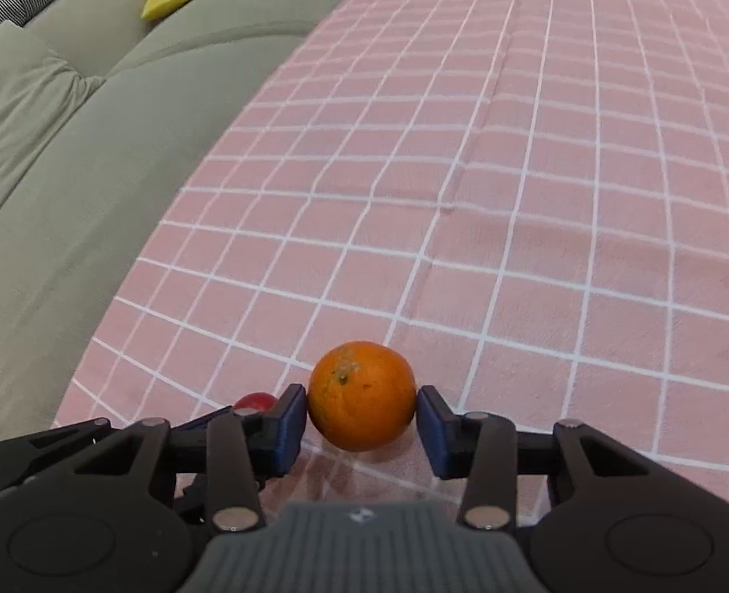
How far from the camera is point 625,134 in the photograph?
23.9cm

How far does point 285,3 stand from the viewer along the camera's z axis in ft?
1.94

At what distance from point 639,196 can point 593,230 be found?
0.04 metres

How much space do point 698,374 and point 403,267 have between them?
169 mm

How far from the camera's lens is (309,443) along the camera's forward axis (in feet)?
0.66

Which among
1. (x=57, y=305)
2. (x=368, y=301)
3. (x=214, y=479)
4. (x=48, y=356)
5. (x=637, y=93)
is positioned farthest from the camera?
(x=57, y=305)

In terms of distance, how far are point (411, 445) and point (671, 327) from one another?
14.0 cm

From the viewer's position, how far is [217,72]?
0.51 metres

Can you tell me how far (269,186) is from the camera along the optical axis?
31.5 cm

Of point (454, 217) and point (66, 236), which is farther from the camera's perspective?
point (66, 236)

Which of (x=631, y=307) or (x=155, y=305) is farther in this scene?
(x=155, y=305)

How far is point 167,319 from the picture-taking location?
10.89 inches

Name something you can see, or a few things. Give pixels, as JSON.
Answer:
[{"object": "striped cushion", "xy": [3, 0]}]

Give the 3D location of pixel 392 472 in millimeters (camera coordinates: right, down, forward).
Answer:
(13, 79, 182)

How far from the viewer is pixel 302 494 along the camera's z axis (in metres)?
0.19

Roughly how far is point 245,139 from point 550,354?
1.039ft

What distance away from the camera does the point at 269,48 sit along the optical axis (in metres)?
0.52

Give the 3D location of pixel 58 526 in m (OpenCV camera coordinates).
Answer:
(-0.045, 0.034, 0.044)
